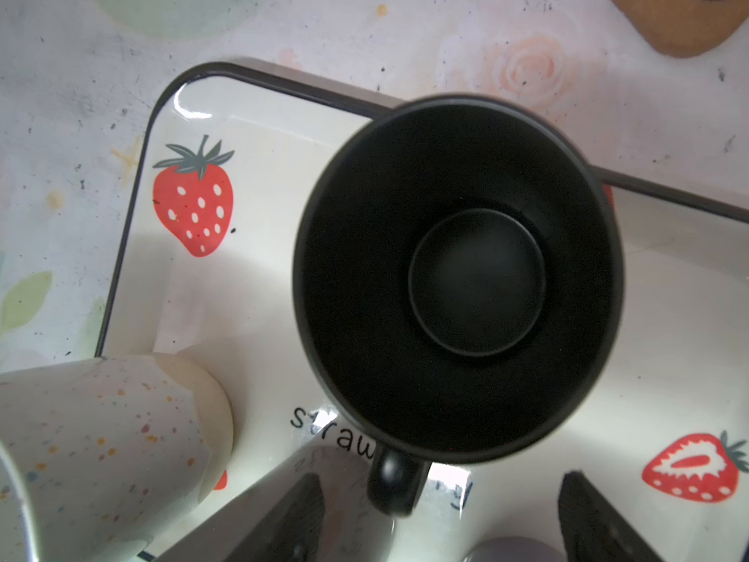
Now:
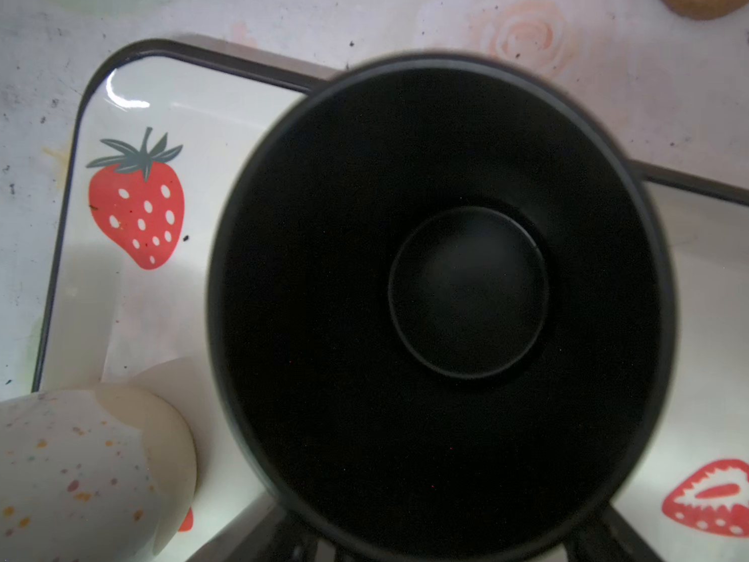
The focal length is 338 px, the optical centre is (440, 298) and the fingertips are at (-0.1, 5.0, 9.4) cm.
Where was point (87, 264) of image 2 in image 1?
[148, 251]
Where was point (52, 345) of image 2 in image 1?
[114, 319]
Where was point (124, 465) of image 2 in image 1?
[181, 418]
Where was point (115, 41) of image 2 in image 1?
[179, 62]
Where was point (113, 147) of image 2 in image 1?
[175, 151]
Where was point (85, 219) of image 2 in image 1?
[148, 212]
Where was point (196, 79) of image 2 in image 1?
[250, 95]
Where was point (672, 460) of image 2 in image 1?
[653, 433]
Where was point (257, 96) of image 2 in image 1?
[301, 111]
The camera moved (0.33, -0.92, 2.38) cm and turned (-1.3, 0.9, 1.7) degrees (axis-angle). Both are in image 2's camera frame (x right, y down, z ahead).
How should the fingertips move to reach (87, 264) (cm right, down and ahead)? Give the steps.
In image 1: (148, 251)
Lens distortion: small
Without the rotation = (148, 251) rotated by (1.3, -0.9, -1.7) degrees = (136, 251)
Shift in x = 136 − 87 = 49 px
Pixels from centre = 136 − 440 = -304 px
Depth = (focal length × move right − pixels from centre × move ahead) / shift = (338 × 0.33 − (-304) × 2.38) / 49 = (111.54 − (-723.52)) / 49 = 835.06 / 49 = 17.0 cm
Right of the camera = (x − centre x) × depth / focal length = (87 − 440) × 17.0 / 338 = -17.8 cm
Down from the camera = (y − centre y) × depth / focal length = (264 − 298) × 17.0 / 338 = -1.7 cm
From the fingertips = (right, down, depth) − fingertips = (-17.8, -1.7, 17.0) − (-0.1, 5.0, 9.4) = (-17.7, -6.7, 7.6) cm
Between the fingers? no
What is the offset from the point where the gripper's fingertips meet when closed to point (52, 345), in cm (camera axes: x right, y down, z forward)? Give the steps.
In image 1: (114, 319)
Lens distortion: small
Without the rotation = (114, 319) rotated by (1.3, -0.9, -1.7) degrees = (105, 321)
Shift in x = 105 − 52 = 53 px
Pixels from centre = 105 − 440 = -335 px
Depth = (focal length × move right − pixels from centre × move ahead) / shift = (338 × 0.33 − (-335) × 2.38) / 53 = (111.54 − (-797.3)) / 53 = 908.84 / 53 = 17.1 cm
Right of the camera ≈ -19.7 cm
Down from the camera ≈ 2.2 cm
From the fingertips = (right, down, depth) − fingertips = (-19.7, 2.2, 17.1) − (-0.1, 5.0, 9.4) = (-19.6, -2.8, 7.7) cm
Between the fingers? no
